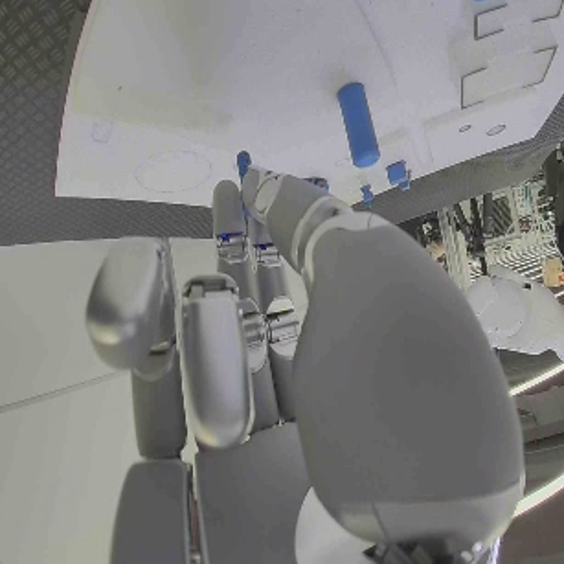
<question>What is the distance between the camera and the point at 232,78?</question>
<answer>4.2 inches</answer>
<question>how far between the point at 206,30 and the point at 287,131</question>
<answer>3.5 inches</answer>
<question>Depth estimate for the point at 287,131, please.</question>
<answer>6.4 inches</answer>
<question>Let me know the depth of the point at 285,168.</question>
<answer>8.4 inches</answer>
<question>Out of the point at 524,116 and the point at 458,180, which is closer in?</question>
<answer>The point at 524,116</answer>
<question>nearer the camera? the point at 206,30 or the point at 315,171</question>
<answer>The point at 206,30</answer>
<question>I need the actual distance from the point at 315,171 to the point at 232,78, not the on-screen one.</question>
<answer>5.4 inches</answer>
